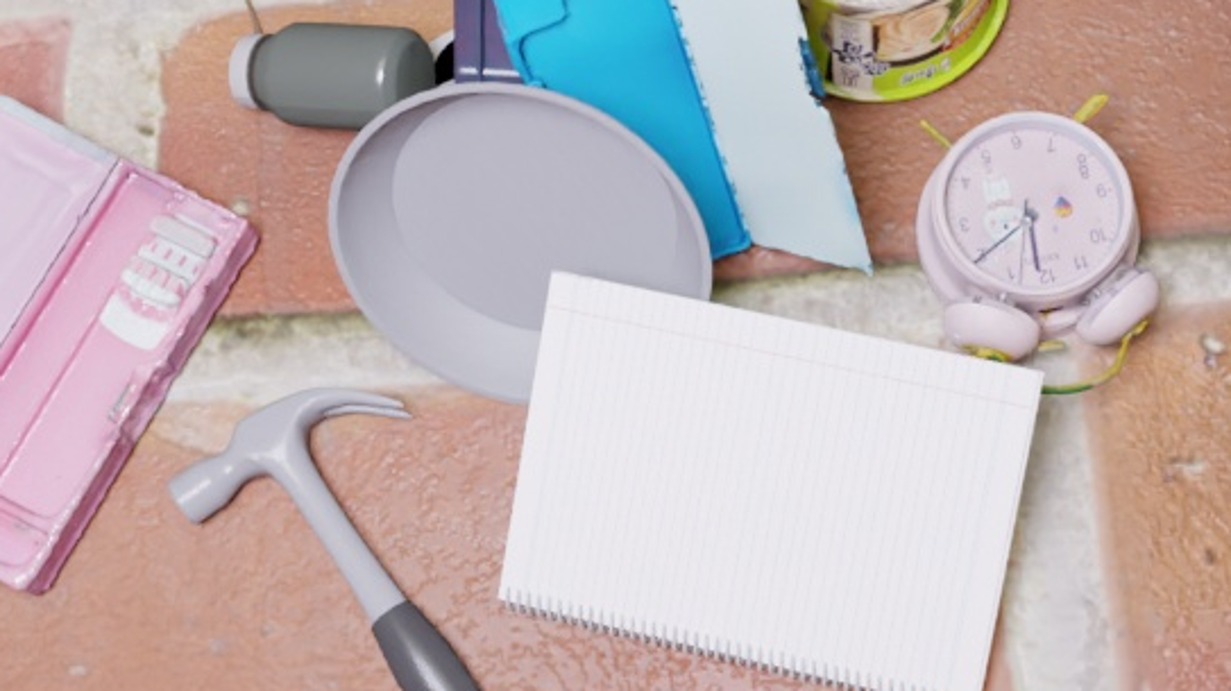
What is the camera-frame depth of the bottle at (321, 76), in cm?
116.5
